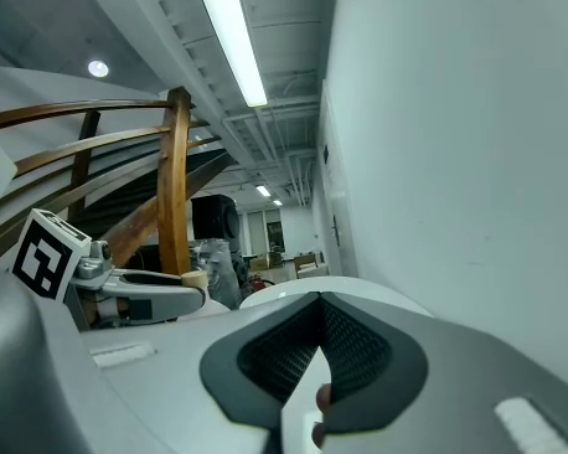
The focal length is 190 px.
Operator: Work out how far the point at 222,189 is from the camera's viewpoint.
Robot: approx. 147.1 inches
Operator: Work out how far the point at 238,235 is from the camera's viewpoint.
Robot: approx. 112.8 inches
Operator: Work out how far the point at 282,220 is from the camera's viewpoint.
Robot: approx. 162.0 inches
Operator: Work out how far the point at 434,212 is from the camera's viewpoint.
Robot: approx. 13.1 inches
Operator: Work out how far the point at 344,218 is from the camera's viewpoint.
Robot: approx. 53.7 inches
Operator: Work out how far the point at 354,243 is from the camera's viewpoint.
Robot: approx. 42.1 inches
